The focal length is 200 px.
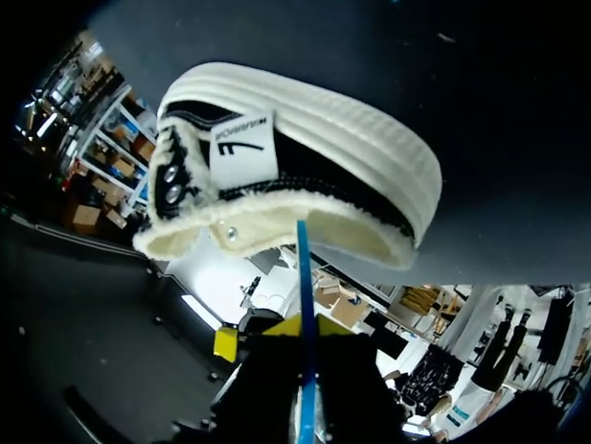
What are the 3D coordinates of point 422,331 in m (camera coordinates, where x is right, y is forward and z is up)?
(2.116, 2.486, -1.790)

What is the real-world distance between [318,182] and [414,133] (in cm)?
5.1

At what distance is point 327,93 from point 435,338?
10.285 feet

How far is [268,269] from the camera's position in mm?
3323

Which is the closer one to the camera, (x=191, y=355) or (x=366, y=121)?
(x=366, y=121)

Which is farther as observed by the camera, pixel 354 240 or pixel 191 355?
pixel 191 355

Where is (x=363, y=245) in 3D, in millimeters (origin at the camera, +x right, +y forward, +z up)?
(40, 113, -13)

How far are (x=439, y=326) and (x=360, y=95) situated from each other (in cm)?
303.2

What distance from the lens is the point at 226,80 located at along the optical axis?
98 millimetres

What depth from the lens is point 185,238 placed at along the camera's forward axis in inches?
5.89

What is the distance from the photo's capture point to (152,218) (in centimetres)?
8.8

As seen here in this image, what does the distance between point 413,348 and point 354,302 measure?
2.252 m

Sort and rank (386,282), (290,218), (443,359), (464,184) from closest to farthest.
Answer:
(464,184) < (290,218) < (386,282) < (443,359)

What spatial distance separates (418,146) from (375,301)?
139.7 cm

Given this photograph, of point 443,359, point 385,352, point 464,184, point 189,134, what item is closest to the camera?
point 464,184

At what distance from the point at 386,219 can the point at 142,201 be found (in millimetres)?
3539

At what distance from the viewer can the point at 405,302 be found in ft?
8.085

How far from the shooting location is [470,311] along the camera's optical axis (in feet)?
3.620

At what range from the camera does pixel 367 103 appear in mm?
78

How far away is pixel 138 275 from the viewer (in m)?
3.108

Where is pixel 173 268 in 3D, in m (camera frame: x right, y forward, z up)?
(-2.678, 3.738, -0.947)

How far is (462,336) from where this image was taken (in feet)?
3.343

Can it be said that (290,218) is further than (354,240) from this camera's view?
Yes
